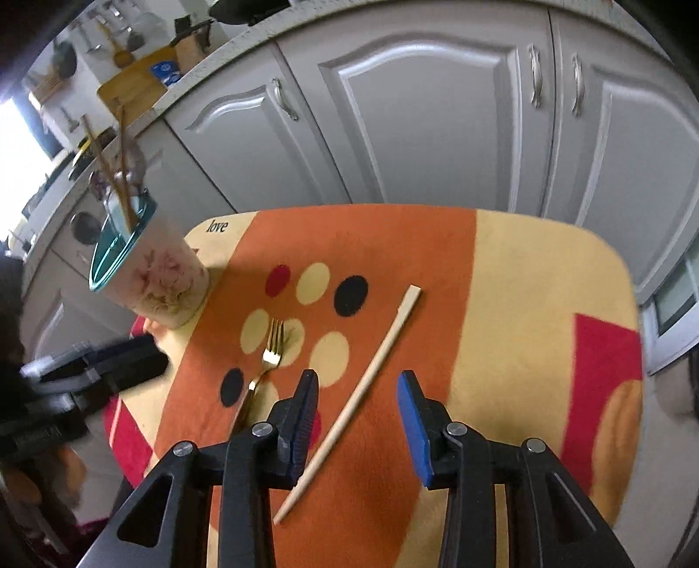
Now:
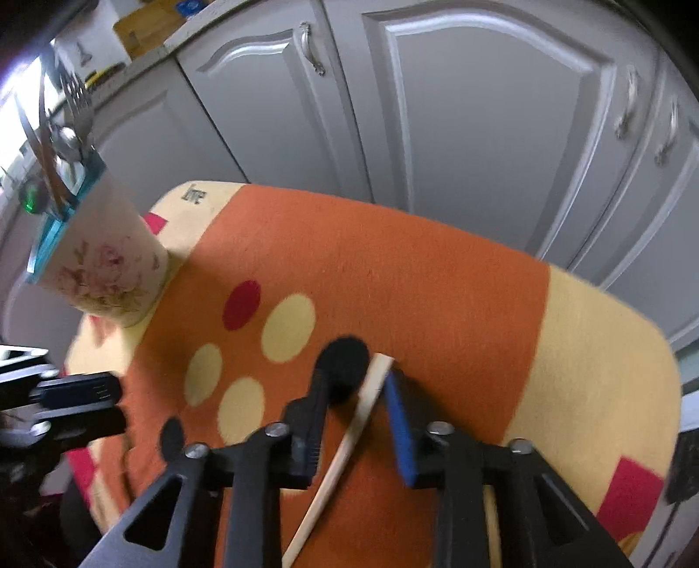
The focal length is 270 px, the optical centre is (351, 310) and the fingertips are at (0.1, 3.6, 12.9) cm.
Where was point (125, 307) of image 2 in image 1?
[180, 306]
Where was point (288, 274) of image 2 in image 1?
[307, 253]
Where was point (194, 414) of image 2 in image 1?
[251, 359]
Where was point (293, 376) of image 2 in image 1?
[322, 310]
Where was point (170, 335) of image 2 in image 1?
[222, 315]
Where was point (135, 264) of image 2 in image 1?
[188, 271]
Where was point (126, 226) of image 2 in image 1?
[179, 244]
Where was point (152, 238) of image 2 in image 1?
[196, 254]
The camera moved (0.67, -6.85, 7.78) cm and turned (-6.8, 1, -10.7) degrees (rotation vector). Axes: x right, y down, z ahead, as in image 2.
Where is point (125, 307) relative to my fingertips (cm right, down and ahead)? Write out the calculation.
Same point in image 1: (180, 306)
Lens distortion: too large to triangulate
Depth ≈ 17.2 cm
Right of the camera ≈ -19.5 cm
Down from the camera ≈ -0.2 cm
Offset = (right, down, depth) - fingertips = (-19.5, -0.2, 17.2) - (0.1, 3.6, 12.9) = (-19.6, -3.8, 4.3) cm
Is that point where the fingertips would close? no
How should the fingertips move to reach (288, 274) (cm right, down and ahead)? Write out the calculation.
Same point in image 1: (307, 253)
Lens distortion: small
Without the rotation = (307, 253) rotated by (6.8, -1, 10.7) degrees = (315, 210)
Disparity in y = 210 - 274 = -64 px
Pixels from centre = 210 - 310 = -100 px
Depth = (focal length × move down - pixels from centre × move ahead) / disparity = (270 × (-6.85) - (-100) × 7.78) / (-64) = (-1849.5 - (-778)) / (-64) = -1071.5 / (-64) = 16.7 cm
Right of the camera = (x - centre x) × depth / focal length = (288 - 351) × 16.7 / 270 = -3.9 cm
Down from the camera = (y - centre y) × depth / focal length = (274 - 310) × 16.7 / 270 = -2.2 cm
Offset = (right, down, depth) - fingertips = (-3.9, -2.2, 16.7) - (0.1, 3.6, 12.9) = (-4.0, -5.8, 3.8) cm
Is that point where the fingertips would close? no
